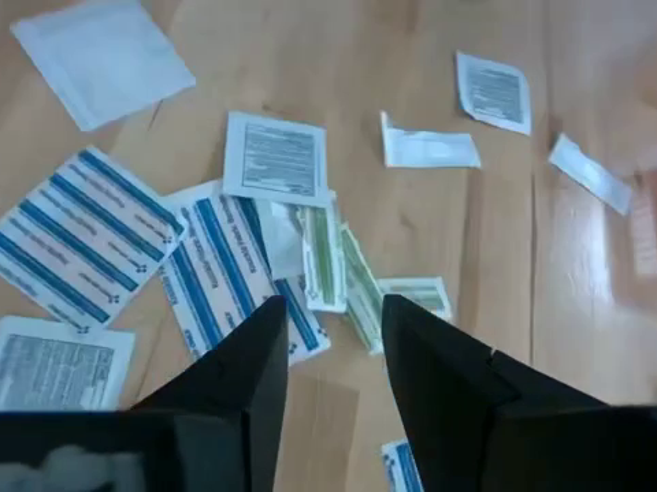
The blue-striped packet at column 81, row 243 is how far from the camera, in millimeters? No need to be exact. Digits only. 180
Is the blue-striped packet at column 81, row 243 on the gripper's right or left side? left
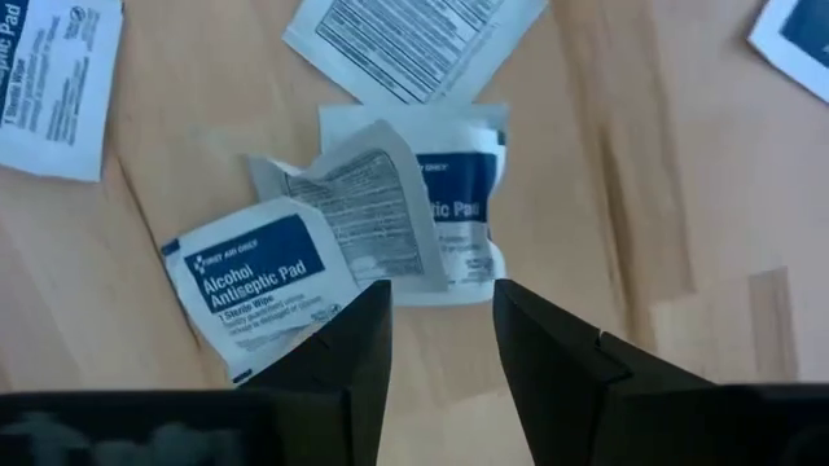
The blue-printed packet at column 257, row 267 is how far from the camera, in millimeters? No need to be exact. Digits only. 122
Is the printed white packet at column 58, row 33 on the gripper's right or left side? left
